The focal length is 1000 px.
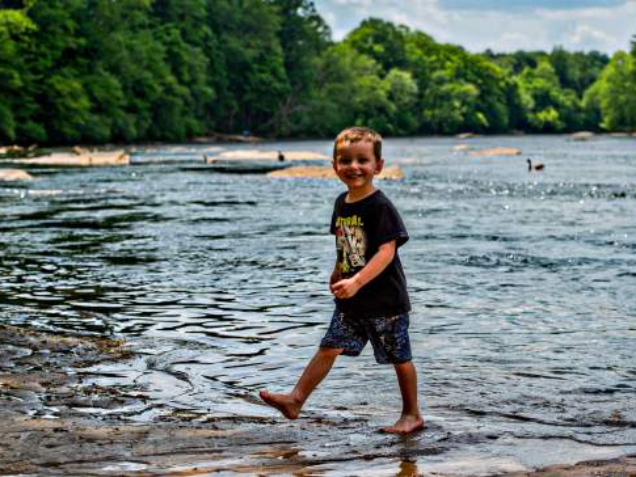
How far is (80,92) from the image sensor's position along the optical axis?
2813 inches

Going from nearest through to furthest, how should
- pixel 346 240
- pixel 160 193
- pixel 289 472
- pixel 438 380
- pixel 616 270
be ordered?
pixel 289 472
pixel 346 240
pixel 438 380
pixel 616 270
pixel 160 193

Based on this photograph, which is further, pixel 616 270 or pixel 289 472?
pixel 616 270

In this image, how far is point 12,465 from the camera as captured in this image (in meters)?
4.38

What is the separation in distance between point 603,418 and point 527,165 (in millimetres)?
40703

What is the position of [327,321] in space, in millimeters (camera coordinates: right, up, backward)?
(80, -724, -8700)

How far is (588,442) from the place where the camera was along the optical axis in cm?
494

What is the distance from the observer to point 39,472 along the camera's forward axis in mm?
4290

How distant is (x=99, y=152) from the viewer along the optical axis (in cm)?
5629

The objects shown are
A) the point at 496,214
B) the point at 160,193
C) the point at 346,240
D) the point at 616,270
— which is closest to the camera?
the point at 346,240

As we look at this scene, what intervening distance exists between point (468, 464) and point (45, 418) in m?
2.27

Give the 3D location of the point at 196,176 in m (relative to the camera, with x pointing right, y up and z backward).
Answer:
(-4.34, 2.22, -35.46)

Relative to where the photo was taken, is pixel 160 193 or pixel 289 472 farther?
pixel 160 193

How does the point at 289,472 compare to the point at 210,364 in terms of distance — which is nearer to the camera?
the point at 289,472

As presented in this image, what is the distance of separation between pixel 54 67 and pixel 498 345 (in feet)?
236

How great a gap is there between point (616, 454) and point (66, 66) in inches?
2954

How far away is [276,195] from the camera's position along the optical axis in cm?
2621

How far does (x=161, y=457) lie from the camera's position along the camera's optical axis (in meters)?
4.56

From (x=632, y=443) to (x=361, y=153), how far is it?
1.97 meters

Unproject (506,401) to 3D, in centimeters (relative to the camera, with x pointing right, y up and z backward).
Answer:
(111, -96, -592)

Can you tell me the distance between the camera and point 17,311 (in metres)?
9.03

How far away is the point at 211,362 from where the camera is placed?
7014 mm

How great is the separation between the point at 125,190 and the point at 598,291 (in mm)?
19015
